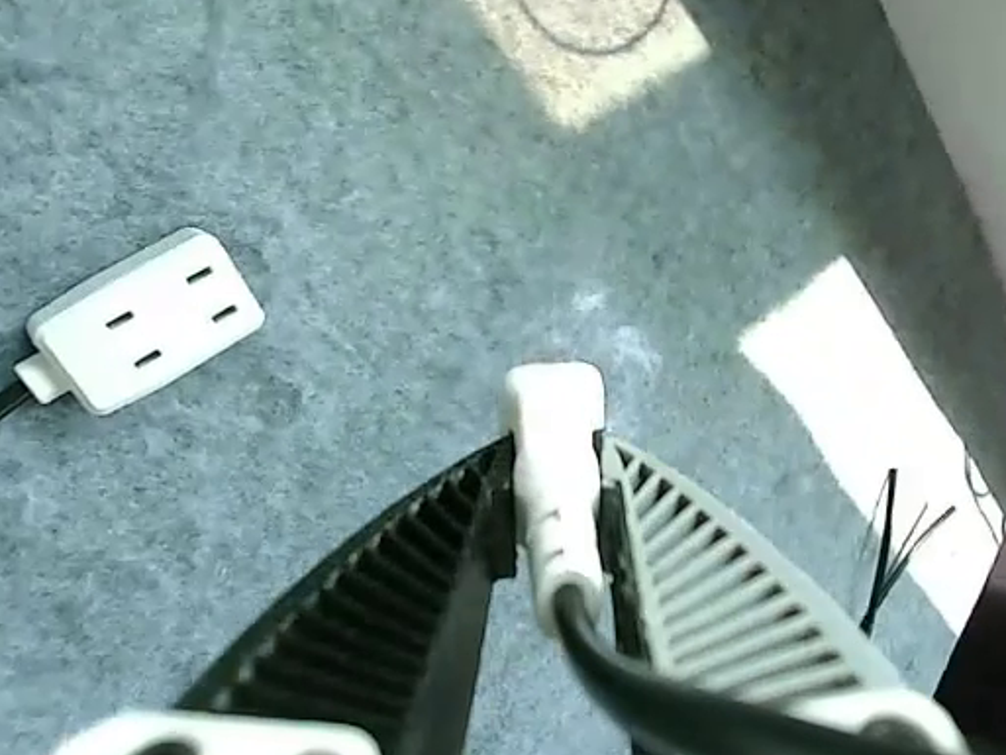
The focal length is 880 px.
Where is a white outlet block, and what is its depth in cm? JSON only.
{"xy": [146, 320], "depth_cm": 22.3}
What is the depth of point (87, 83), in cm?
22.3
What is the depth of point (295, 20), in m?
0.254
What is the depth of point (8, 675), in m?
0.231
